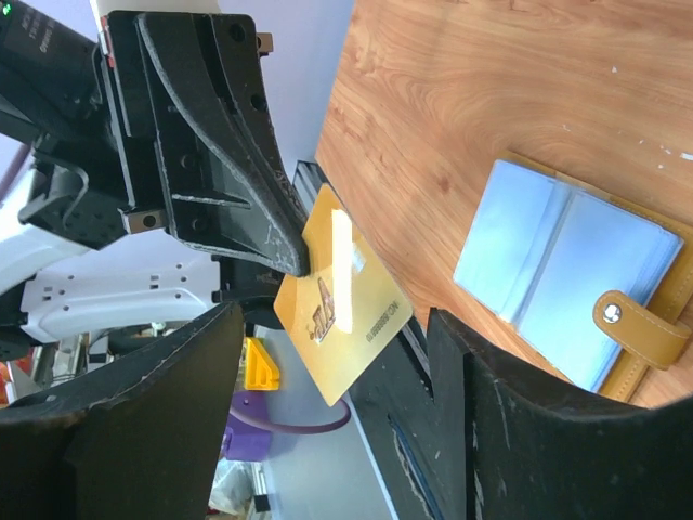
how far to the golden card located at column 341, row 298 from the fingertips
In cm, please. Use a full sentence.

Measured from the fingertips, the golden card located at column 341, row 298 is 1.1 centimeters away.

